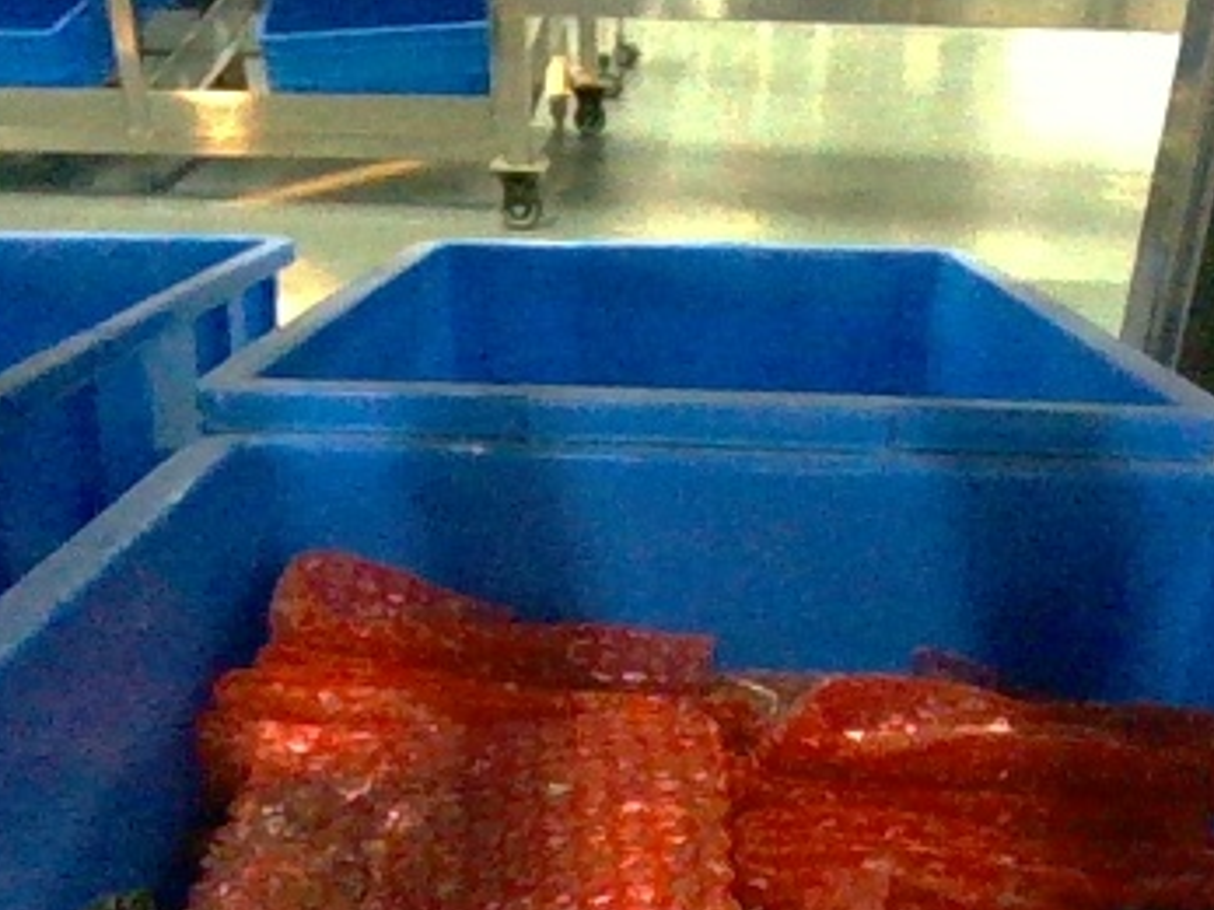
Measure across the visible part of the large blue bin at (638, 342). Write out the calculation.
Physical size ≈ 35.7 cm
Edges: (279, 333), (1139, 356)
Size in pixels = √((1139 − 279)² + (356 − 333)²) = 860 px
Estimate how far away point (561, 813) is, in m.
0.367
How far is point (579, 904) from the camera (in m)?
0.337
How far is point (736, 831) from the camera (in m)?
0.375
